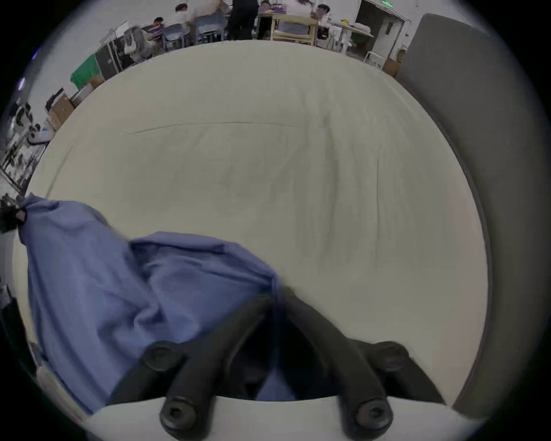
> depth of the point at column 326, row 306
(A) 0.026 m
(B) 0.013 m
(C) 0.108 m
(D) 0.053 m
C
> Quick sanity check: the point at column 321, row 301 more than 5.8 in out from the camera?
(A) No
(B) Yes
A
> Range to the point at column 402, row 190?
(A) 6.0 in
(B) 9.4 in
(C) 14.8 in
A
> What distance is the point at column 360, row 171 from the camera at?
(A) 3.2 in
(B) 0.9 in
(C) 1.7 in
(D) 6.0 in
D
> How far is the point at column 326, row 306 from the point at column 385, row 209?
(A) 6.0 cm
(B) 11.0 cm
B
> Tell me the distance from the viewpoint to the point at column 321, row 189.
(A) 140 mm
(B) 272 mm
A
